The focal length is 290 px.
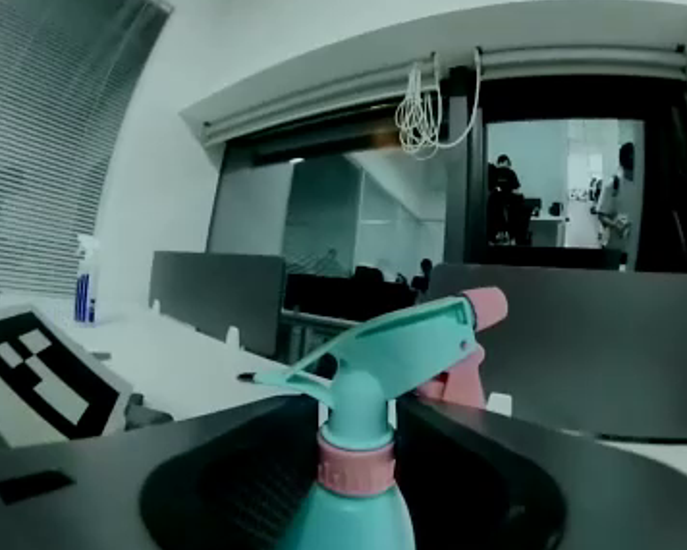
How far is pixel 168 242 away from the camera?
1.435 m

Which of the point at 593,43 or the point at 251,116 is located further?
the point at 251,116

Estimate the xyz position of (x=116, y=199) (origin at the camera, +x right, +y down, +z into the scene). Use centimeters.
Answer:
(-109.0, -34.3, 118.1)

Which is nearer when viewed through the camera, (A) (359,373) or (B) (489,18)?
(A) (359,373)

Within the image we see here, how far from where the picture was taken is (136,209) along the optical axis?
1.266m

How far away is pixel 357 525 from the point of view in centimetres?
8.6

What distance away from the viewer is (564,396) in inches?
13.50

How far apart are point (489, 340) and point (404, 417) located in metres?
0.379

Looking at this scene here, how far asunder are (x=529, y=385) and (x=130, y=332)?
92.6 cm

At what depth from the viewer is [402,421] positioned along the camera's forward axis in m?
0.095

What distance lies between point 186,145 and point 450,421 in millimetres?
1799

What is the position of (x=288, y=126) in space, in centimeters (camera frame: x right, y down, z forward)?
(-28.9, -75.9, 137.9)

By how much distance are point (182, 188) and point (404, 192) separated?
1.194 m

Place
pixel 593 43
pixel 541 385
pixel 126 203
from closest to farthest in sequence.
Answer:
pixel 541 385 → pixel 593 43 → pixel 126 203

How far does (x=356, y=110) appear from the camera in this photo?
114.5 centimetres

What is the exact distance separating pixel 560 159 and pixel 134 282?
194.0cm

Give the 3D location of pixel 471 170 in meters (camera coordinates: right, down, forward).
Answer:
(0.403, -0.325, 0.833)

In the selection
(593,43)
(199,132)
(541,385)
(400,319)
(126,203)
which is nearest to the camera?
(400,319)

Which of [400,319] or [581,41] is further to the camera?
[581,41]

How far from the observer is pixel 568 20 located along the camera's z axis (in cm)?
52.7

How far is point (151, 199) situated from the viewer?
132.6 centimetres

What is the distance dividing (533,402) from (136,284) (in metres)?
1.618

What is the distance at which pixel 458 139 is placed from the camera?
0.810m
